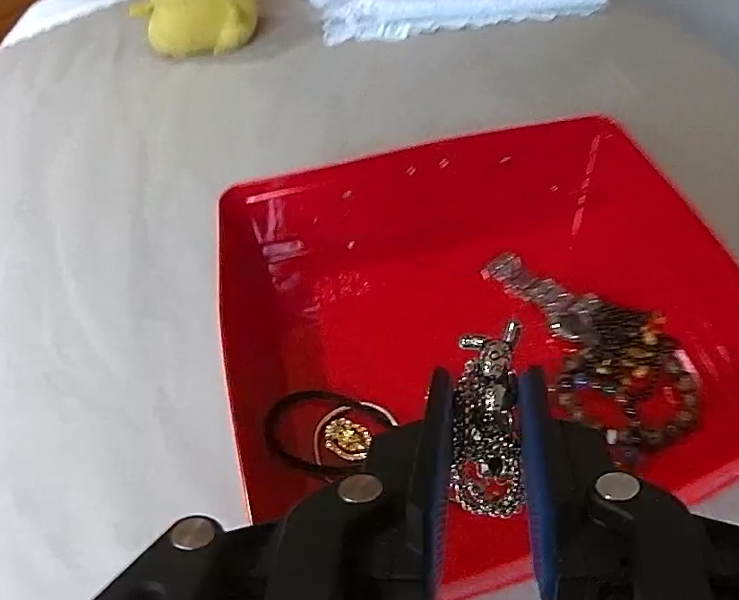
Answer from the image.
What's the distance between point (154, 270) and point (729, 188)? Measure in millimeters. About 430 millimeters, straight-line.
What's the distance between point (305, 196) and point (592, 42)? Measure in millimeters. About 398 millimeters, straight-line.
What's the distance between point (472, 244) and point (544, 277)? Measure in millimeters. About 52 millimeters, straight-line.
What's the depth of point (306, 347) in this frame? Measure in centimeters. Depth: 31.0 centimeters.
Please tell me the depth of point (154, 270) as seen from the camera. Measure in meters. The depth is 0.353 meters.
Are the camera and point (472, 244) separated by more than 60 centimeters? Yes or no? no
